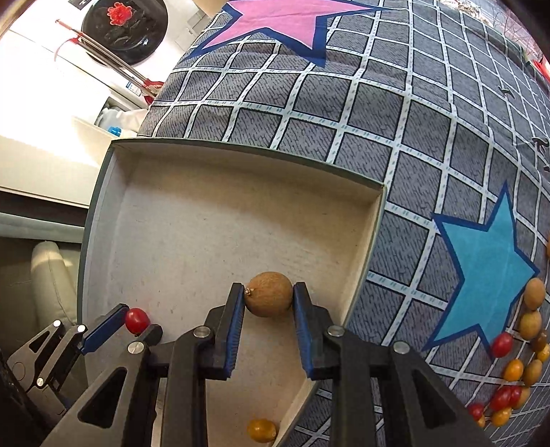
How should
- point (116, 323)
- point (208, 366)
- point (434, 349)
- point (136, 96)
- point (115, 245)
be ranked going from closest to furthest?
point (208, 366), point (434, 349), point (116, 323), point (115, 245), point (136, 96)

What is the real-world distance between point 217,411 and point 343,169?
7.78 inches

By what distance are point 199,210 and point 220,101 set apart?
9.3 cm

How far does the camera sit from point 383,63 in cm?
13.3

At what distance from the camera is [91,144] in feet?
1.668

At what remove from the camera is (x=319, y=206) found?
0.132 meters

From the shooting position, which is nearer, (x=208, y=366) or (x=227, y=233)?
(x=208, y=366)

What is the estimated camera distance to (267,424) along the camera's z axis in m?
0.110

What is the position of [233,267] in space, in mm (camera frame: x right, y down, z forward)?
(-27, 28, 140)

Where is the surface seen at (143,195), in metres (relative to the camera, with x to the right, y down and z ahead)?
(-0.114, -0.026, 0.168)

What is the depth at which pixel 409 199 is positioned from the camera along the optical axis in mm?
120

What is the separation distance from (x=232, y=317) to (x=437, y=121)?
0.178 meters

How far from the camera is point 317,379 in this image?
0.205 feet

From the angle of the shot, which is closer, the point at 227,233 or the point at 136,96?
the point at 227,233

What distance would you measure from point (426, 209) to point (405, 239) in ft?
0.083

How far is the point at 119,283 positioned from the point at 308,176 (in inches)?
7.44

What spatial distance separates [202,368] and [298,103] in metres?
0.164

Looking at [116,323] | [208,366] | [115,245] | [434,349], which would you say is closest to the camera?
[208,366]

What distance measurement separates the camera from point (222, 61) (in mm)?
169

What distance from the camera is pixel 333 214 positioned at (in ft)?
0.425

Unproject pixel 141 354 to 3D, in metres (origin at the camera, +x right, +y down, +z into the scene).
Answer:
(-0.047, 0.046, 0.057)

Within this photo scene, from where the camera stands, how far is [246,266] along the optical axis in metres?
0.138

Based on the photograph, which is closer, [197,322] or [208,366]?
[208,366]
